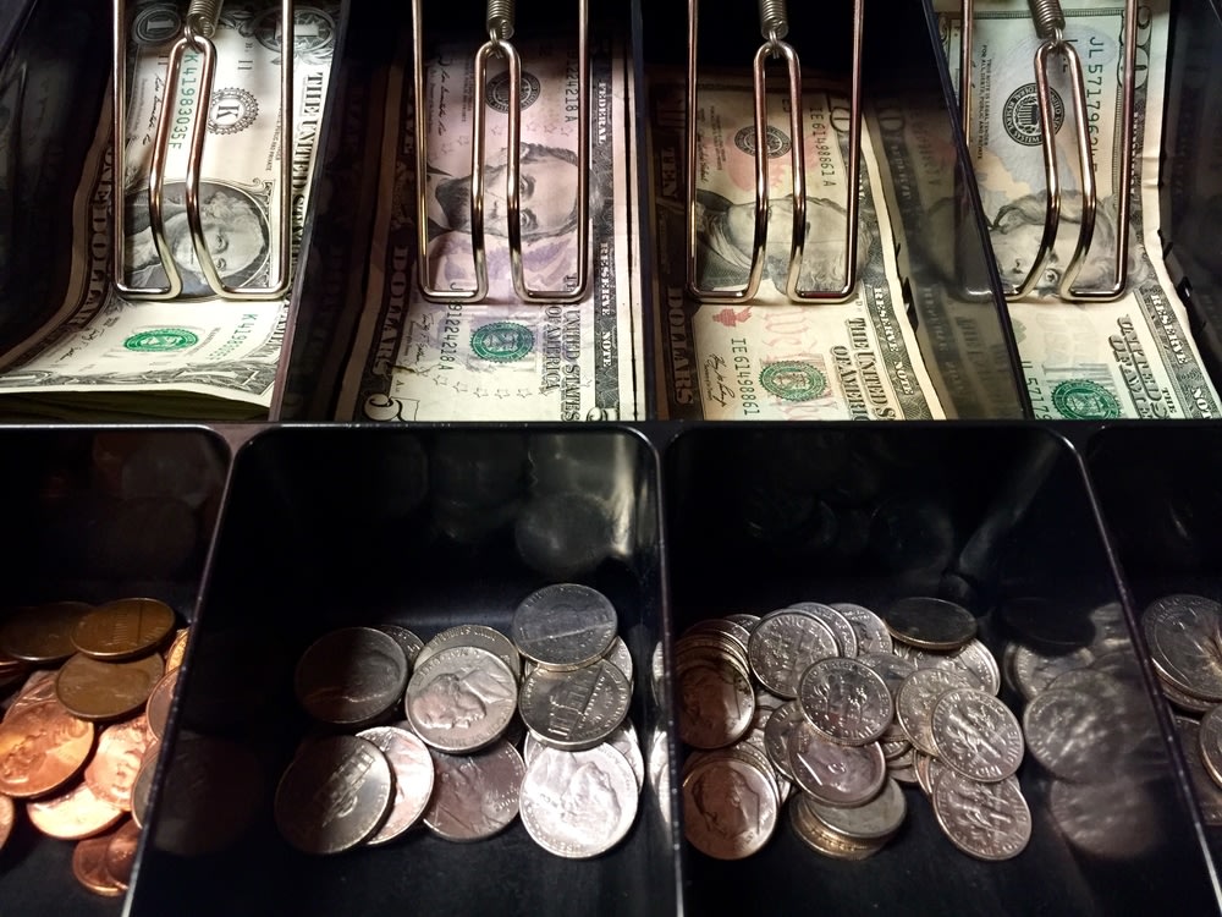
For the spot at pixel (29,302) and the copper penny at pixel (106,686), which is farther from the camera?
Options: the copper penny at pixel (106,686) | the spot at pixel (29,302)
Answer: the spot at pixel (29,302)
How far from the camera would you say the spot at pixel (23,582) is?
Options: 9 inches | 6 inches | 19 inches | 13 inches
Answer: 9 inches
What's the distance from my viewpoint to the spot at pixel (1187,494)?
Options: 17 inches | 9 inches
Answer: 9 inches
